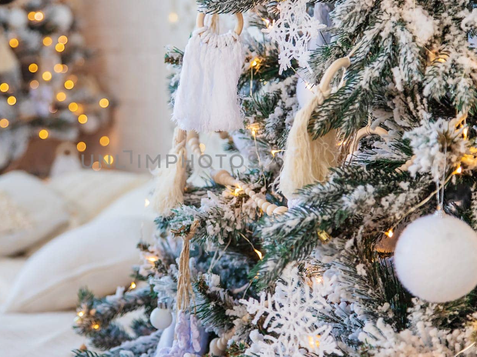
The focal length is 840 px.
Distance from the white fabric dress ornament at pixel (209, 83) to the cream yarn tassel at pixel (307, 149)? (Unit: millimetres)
around 151 millimetres
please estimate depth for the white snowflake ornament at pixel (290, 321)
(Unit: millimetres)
around 951 millimetres
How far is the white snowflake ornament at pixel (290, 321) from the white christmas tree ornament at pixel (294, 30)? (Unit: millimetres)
around 333 millimetres
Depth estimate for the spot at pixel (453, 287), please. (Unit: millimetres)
around 828 millimetres
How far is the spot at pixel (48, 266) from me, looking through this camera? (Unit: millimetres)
around 1594 millimetres
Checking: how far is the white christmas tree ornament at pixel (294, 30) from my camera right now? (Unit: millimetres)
around 969 millimetres
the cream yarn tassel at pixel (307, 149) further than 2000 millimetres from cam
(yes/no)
no
